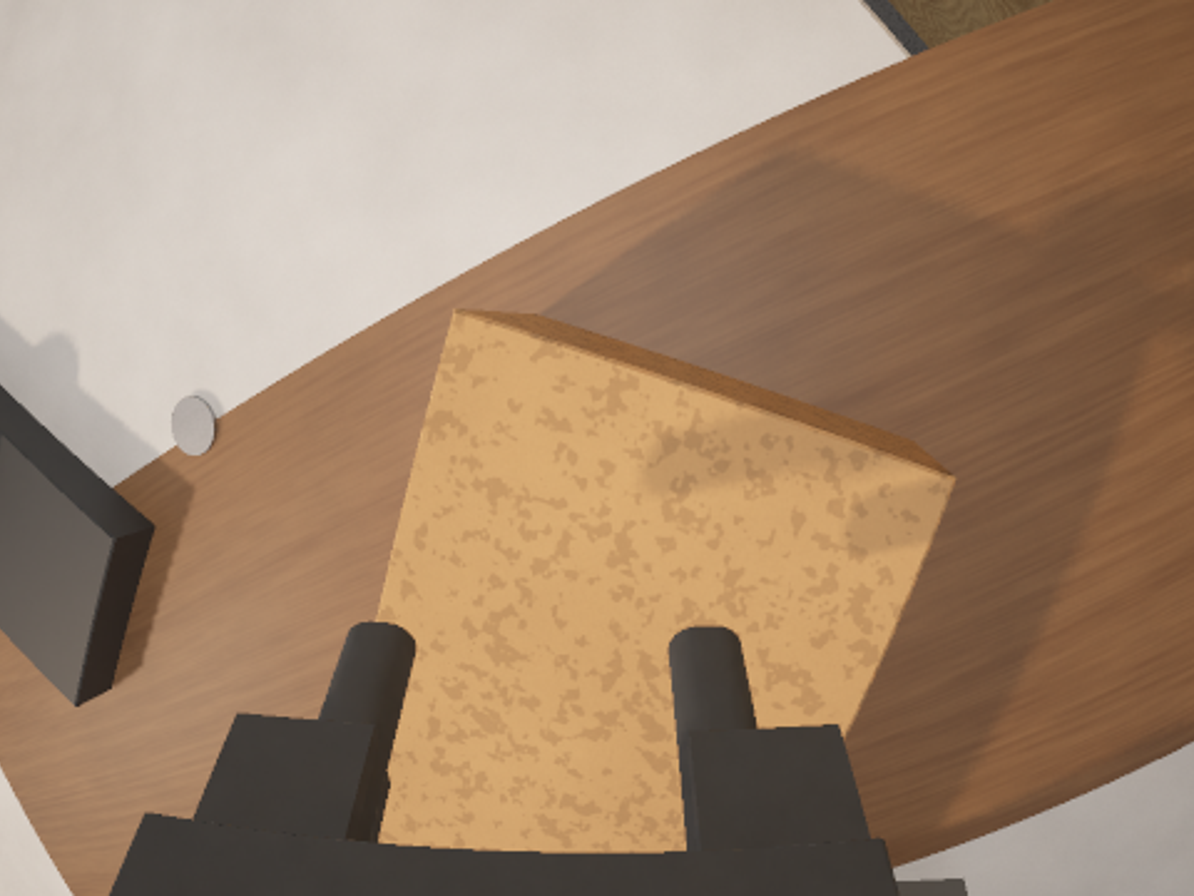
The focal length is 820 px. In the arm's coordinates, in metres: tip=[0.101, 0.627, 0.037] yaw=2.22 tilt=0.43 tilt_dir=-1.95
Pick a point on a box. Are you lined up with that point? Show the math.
Box: pixel (613, 558)
Going straight down, the gripper lands at: (584, 593)
Error right in the image ≈ 0.007 m
Error up in the image ≈ 0.009 m
Image right, in the arm's axes = (cos(yaw), sin(yaw)) = (cos(2.22), sin(2.22)) = (-0.605, 0.797)
Image up, in the arm's axes = (-sin(yaw), cos(yaw)) = (-0.797, -0.605)
Move = error right · image right + error up · image up = 0.007 · (-0.605, 0.797) + 0.009 · (-0.797, -0.605) = (-0.011, 0.000) m
Goal = tip + move = (0.101, 0.627) + (-0.011, 0.000) = (0.090, 0.627) m
Distance to move = √((-0.011)² + 0.000²) = 0.011 m
Lined up (within 0.02 m)? 0.011 < 0.02, so yes
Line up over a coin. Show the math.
Coin: pixel (195, 426)
Going straight down, the gripper lands at: (584, 593)
Error right in the image ≈ -0.155 m
Error up in the image ≈ 0.026 m
Image right, in the arm's axes = (cos(yaw), sin(yaw)) = (cos(2.22), sin(2.22)) = (-0.605, 0.797)
Image up, in the arm's axes = (-sin(yaw), cos(yaw)) = (-0.797, -0.605)
Move = error right · image right + error up · image up = -0.155 · (-0.605, 0.797) + 0.026 · (-0.797, -0.605) = (0.073, -0.139) m
Goal = tip + move = (0.101, 0.627) + (0.073, -0.139) = (0.174, 0.488) m
Distance to move = √(0.073² + (-0.139)²) = 0.157 m
Lined up to begin with (within 0.02 m)? 0.157 ≥ 0.02, so no
